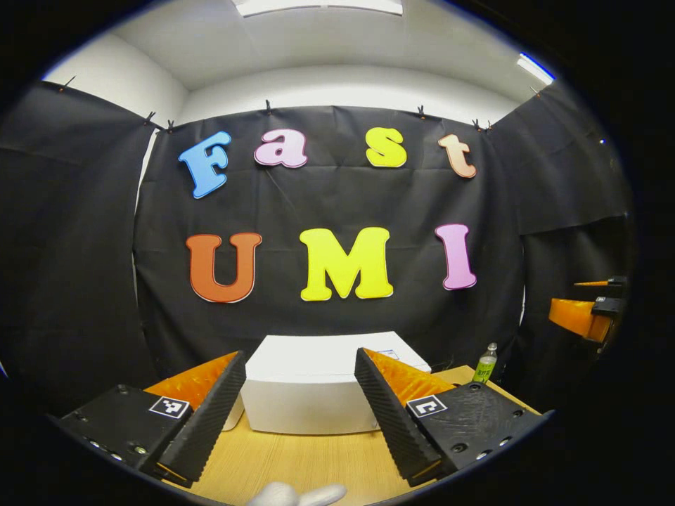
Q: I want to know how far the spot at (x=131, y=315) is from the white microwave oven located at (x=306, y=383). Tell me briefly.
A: Close to 0.758m.
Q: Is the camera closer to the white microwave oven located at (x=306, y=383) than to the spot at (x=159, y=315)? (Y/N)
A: Y
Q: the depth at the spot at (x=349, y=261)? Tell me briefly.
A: About 0.815m.
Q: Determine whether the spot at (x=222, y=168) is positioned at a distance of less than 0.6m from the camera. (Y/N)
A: N
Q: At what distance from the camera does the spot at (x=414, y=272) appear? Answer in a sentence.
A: It's 0.835m away.
